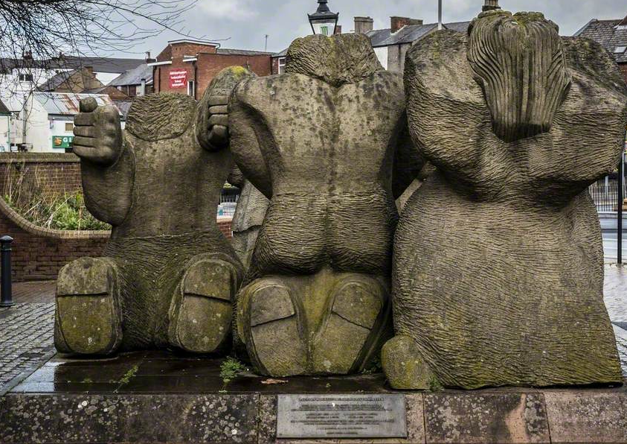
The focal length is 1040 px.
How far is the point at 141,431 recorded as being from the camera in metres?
5.47

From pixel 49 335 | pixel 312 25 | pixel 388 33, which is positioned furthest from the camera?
pixel 388 33

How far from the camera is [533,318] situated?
5.59m

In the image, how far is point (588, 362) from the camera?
5619 millimetres

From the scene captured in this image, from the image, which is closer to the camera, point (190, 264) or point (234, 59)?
point (190, 264)

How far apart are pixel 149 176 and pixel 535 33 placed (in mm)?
2874

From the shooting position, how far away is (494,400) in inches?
214

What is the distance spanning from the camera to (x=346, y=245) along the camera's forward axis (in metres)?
6.10

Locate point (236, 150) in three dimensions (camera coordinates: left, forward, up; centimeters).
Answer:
(48, 644, 44)

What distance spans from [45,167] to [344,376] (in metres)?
16.2

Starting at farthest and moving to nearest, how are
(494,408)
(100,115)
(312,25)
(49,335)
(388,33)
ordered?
(388,33)
(312,25)
(49,335)
(100,115)
(494,408)

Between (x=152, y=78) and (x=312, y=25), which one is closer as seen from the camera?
(x=312, y=25)

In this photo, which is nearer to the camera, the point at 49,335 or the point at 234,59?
the point at 49,335

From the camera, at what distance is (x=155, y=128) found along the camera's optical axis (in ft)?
23.3

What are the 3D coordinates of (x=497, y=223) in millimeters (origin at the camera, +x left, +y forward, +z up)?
(-1008, 5655, -6)

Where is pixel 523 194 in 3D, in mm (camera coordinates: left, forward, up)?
(-1145, 5627, 148)

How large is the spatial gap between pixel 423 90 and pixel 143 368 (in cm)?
239

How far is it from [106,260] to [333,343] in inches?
66.9

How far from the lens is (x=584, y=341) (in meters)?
5.63

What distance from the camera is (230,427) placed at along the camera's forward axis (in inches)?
214

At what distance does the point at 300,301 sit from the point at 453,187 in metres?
1.14

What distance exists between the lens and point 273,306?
5936 mm

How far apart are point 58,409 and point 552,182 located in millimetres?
2903
